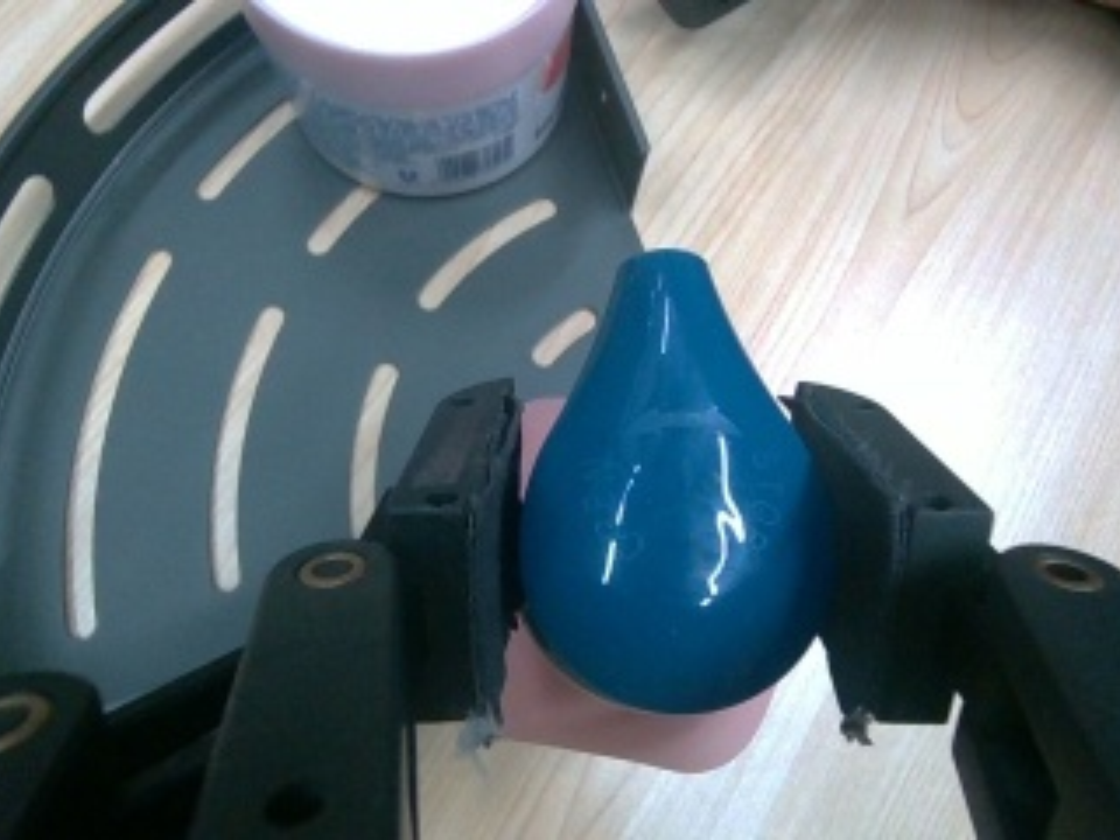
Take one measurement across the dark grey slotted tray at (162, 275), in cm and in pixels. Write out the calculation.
True size ≈ 14.2 cm
Edge pixels: (31, 106), (349, 515)
Size in the image = √((349 - 31)² + (515 - 106)²) = 518 px
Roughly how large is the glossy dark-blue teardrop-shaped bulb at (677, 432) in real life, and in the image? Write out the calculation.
True size ≈ 5.7 cm
Edge pixels: (677, 253), (677, 712)
Size in the image = 712 - 253 = 459 px
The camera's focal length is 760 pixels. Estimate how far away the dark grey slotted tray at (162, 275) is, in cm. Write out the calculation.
Depth = focal length · true size / size in the image = 760 · 14.2 / 518 = 20.8 cm
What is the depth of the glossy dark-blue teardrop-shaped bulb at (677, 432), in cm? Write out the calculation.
Depth = focal length · true size / size in the image = 760 · 5.7 / 459 = 9.4 cm
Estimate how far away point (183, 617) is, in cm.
21.6
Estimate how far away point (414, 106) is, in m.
0.20
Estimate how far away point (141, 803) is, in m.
0.06
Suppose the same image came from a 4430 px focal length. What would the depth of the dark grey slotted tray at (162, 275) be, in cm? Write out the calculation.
Depth = focal length · true size / size in the image = 4430 · 14.2 / 518 = 121.4 cm
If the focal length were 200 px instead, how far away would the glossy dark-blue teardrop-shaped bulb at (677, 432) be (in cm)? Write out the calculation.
Depth = focal length · true size / size in the image = 200 · 5.7 / 459 = 2.5 cm
